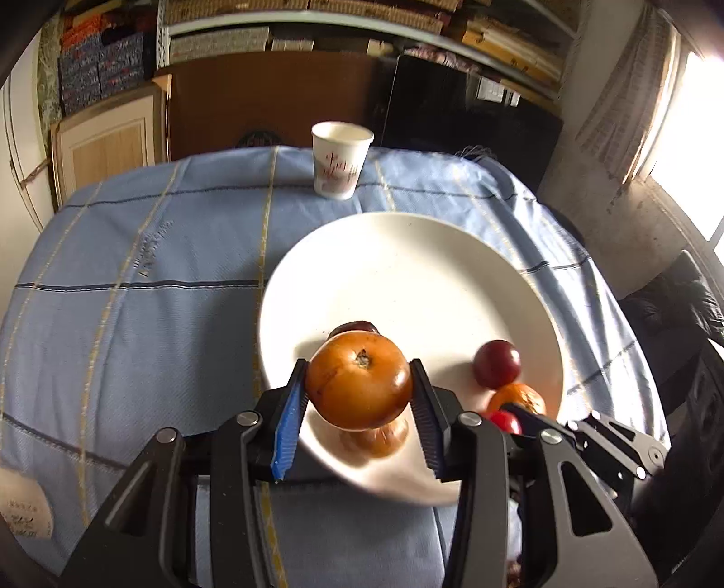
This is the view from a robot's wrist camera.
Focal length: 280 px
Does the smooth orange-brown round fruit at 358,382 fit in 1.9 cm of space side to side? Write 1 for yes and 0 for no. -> 0
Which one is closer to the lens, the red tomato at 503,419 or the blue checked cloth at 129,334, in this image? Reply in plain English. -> Comparing how far the red tomato at 503,419 and the blue checked cloth at 129,334 are from the camera, the nearer is the red tomato.
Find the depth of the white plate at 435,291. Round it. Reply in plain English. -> In this image, the depth of the white plate at 435,291 is roughly 26 cm.
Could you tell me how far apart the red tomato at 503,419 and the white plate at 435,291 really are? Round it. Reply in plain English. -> A straight line from the red tomato at 503,419 to the white plate at 435,291 would be 15 cm long.
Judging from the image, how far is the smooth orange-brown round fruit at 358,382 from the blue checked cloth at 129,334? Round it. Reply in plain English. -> The distance of the smooth orange-brown round fruit at 358,382 from the blue checked cloth at 129,334 is about 21 cm.
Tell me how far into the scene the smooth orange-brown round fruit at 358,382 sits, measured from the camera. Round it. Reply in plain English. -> Looking through the camera, the smooth orange-brown round fruit at 358,382 is about 10 cm away.
